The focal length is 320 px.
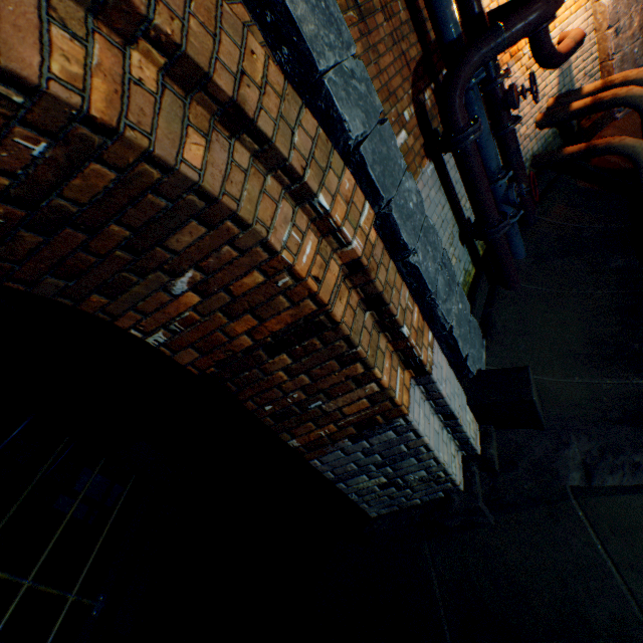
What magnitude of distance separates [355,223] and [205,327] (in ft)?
3.04

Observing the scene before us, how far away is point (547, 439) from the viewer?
263cm

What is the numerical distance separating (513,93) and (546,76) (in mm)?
1735

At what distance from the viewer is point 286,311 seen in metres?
1.57

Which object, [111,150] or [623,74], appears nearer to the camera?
[111,150]

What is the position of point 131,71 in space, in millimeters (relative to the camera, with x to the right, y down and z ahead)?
(-544, -714, 919)

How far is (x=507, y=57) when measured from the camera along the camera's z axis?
4047mm

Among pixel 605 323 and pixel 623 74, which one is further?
pixel 623 74

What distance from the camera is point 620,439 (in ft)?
8.09

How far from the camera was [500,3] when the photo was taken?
150 inches

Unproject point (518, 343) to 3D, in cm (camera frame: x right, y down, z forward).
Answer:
(206, 23, 335)

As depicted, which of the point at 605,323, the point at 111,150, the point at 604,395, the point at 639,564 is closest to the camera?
the point at 111,150

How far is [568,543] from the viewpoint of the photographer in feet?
7.72

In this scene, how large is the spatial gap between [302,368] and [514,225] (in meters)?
3.49

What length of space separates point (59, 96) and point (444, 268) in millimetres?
2554

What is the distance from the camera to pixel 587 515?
2.38 metres

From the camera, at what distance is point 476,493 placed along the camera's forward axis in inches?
99.1

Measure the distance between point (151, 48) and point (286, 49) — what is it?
3.07 ft

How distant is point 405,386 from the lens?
7.06ft

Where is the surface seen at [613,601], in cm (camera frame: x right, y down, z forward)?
(188, 180, 207)

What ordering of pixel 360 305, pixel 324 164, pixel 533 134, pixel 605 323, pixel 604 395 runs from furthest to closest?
pixel 533 134 > pixel 605 323 > pixel 604 395 > pixel 360 305 > pixel 324 164

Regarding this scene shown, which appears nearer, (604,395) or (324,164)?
(324,164)

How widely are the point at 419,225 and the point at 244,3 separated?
161cm
